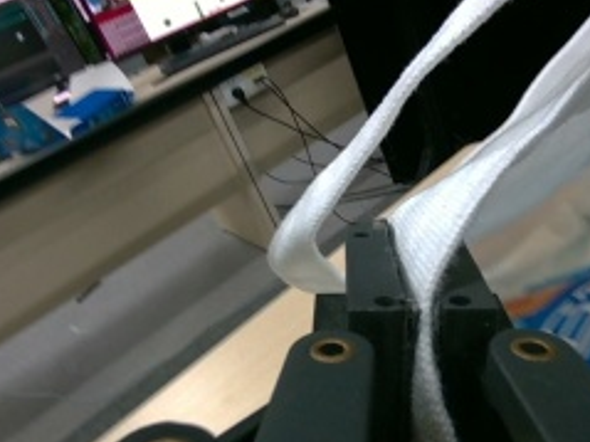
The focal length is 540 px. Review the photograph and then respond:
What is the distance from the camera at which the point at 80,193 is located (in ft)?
5.399

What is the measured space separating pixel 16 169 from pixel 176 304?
2.825 feet

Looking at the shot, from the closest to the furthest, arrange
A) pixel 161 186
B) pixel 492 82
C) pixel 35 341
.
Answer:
pixel 492 82 < pixel 161 186 < pixel 35 341

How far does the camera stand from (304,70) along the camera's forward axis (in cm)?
193.1

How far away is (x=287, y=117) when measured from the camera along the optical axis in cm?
194.5

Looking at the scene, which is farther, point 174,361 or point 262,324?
point 174,361

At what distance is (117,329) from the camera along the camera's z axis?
2183 mm

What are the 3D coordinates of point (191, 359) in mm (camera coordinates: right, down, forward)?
(-339, 461, 1824)

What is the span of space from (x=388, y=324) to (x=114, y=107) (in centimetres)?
159.4

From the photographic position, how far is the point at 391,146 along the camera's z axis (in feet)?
5.993

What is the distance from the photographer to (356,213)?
2.178 metres

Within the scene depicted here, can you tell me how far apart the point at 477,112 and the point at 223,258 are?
1288mm

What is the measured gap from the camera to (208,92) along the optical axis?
5.793 ft

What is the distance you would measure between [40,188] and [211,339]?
2.364 ft

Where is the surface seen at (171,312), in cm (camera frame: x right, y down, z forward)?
(-47.2, 35.6, 213.7)

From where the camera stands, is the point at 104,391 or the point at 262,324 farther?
the point at 104,391

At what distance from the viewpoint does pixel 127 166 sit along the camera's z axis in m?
1.697
